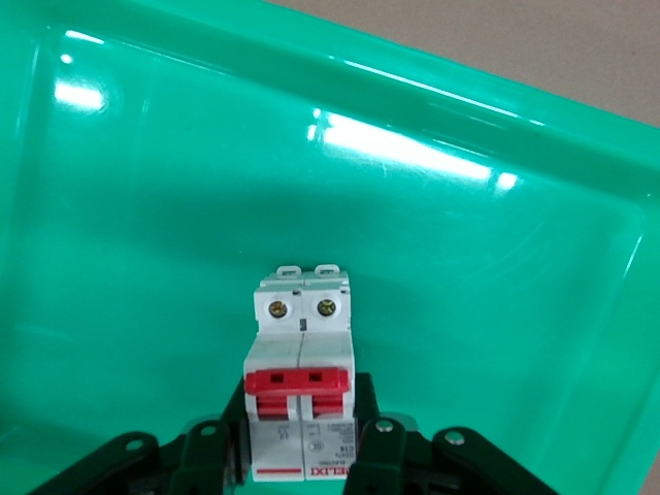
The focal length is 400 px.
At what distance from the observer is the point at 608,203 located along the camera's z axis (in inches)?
7.08

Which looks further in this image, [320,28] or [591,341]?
[591,341]

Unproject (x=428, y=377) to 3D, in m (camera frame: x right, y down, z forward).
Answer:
(0.047, 0.064, 0.196)

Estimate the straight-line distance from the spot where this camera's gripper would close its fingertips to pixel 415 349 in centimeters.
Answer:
6.0

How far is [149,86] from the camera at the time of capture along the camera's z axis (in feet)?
0.567

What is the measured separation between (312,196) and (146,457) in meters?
0.117

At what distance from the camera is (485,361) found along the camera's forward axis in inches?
7.66

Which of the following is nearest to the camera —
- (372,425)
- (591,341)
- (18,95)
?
(372,425)

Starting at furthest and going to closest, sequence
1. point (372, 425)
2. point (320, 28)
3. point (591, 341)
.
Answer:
point (591, 341) → point (320, 28) → point (372, 425)

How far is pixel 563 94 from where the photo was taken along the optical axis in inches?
6.79

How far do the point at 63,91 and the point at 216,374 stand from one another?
0.147 metres

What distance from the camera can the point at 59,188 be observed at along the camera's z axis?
18.1 cm

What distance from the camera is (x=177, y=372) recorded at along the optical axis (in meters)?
0.197

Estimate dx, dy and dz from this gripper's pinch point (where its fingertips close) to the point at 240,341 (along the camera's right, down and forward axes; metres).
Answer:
(-0.034, -0.015, 0.030)

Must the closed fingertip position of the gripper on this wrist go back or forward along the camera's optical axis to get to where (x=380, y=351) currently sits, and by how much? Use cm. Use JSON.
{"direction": "forward", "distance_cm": 3.0}

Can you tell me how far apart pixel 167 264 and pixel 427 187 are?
126mm

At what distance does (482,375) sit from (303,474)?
0.106 metres

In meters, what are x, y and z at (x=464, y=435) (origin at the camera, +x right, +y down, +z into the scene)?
(0.036, 0.051, 0.107)

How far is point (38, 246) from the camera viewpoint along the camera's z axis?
0.611 ft

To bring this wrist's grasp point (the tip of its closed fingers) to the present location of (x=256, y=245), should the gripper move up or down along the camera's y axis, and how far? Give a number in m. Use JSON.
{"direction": "up", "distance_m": 0.061}

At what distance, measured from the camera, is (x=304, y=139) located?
0.177 metres

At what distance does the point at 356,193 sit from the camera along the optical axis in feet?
0.593

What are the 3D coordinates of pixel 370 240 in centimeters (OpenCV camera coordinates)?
(1.8, -0.4, 18.4)

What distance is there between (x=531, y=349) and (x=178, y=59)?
21.0 centimetres

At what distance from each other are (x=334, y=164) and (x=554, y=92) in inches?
3.96

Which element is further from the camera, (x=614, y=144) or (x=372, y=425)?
(x=614, y=144)

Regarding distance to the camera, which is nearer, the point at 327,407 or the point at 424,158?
the point at 327,407
